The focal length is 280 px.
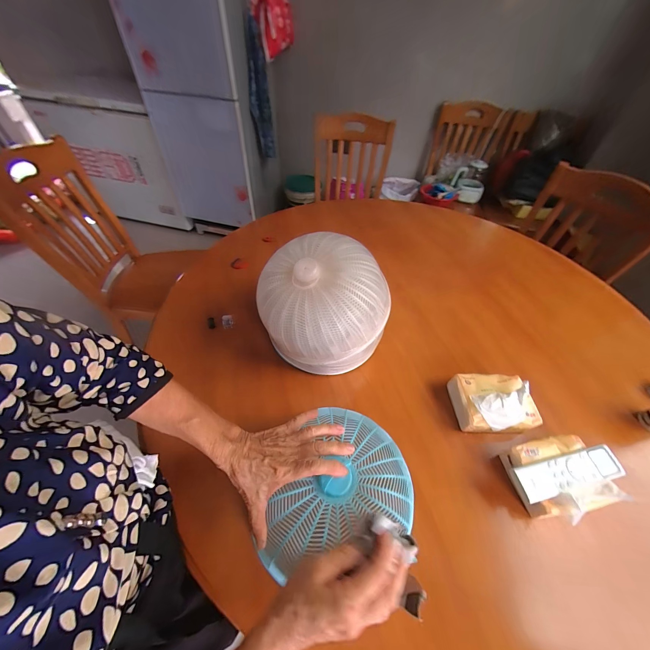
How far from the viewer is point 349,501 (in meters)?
0.338

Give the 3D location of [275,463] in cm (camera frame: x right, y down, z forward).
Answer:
(-6.1, 17.1, 33.9)

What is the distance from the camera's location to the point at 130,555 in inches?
10.13

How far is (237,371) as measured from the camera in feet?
1.876

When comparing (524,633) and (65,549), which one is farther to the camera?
(524,633)

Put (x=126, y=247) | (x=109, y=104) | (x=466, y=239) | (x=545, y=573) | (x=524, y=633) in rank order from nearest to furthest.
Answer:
(x=524, y=633) < (x=545, y=573) < (x=466, y=239) < (x=126, y=247) < (x=109, y=104)

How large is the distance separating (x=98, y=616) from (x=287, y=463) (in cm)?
18.9

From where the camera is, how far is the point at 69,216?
1.022 metres

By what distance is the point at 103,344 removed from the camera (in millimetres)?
308

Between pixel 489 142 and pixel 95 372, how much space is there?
7.866 ft

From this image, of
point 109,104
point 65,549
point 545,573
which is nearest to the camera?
point 65,549

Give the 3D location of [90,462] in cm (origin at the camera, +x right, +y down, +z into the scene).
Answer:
(-20.7, 12.1, 24.3)

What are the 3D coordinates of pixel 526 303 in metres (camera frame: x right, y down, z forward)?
(0.527, -0.055, 0.720)

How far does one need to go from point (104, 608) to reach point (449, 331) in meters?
0.717

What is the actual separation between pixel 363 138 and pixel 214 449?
1.609m

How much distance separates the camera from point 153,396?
0.323 meters

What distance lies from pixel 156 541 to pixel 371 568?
24.1 cm

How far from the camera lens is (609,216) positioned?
102.8 centimetres

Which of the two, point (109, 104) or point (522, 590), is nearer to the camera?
point (522, 590)

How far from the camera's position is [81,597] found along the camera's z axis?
19.9 centimetres

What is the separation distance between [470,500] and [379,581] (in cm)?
25.1

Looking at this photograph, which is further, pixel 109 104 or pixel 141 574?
pixel 109 104

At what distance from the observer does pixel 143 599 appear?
0.286 m
